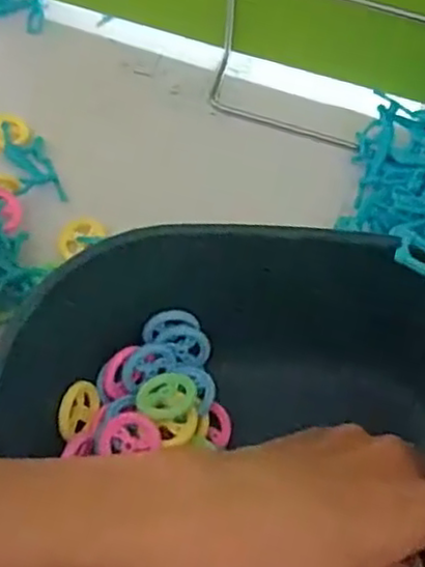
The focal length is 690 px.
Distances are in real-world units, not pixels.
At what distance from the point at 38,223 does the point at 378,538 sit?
0.265 meters

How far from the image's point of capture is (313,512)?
0.255m

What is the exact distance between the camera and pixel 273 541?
0.827ft

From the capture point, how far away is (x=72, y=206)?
430mm

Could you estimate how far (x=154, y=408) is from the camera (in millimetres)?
344

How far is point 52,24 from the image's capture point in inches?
19.26

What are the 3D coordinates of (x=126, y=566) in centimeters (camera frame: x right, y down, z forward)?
(-2.8, 9.5, 24.5)

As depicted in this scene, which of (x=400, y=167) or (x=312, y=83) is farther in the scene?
(x=312, y=83)

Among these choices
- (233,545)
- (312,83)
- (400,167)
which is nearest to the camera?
(233,545)

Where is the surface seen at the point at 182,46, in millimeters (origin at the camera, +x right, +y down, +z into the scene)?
(-21, -171, 481)

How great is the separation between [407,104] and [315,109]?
64 mm

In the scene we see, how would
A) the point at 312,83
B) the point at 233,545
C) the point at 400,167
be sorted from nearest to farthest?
the point at 233,545 < the point at 400,167 < the point at 312,83

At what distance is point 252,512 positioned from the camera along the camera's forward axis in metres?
0.253

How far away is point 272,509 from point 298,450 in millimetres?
24

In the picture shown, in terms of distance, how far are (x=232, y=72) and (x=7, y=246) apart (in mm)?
201

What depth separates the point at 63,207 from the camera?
0.428 m

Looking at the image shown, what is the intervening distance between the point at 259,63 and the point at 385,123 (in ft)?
0.356

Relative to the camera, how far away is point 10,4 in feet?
1.612

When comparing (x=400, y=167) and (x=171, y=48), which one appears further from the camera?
(x=171, y=48)

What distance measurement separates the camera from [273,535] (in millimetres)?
252

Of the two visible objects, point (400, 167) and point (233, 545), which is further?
point (400, 167)

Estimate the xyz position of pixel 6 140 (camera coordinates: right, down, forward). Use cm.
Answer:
(-13.0, -9.1, 43.4)

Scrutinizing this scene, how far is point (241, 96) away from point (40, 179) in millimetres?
146
